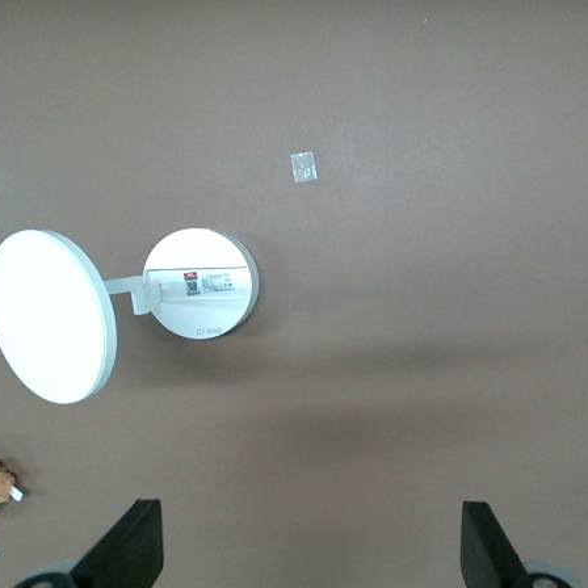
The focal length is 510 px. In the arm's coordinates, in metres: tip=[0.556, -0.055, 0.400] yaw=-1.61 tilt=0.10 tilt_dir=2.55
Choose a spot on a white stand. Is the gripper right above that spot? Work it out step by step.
White stand: pixel (197, 284)
Spot straight below the gripper: (354, 314)
Error right in the image ≈ -0.166 m
Error up in the image ≈ 0.038 m
Image right, in the arm's axes = (cos(yaw), sin(yaw)) = (cos(-1.61), sin(-1.61)) = (-0.039, -0.999)
Image up, in the arm's axes = (-sin(yaw), cos(yaw)) = (0.999, -0.039)
Move = error right · image right + error up · image up = -0.166 · (-0.039, -0.999) + 0.038 · (0.999, -0.039) = (0.044, 0.164) m
Target = tip + move = (0.556, -0.055) + (0.044, 0.164) = (0.600, 0.109) m
Length of the move = √(0.044² + 0.164²) = 0.170 m
Lined up (within 0.02 m)? 0.170 ≥ 0.02, so no
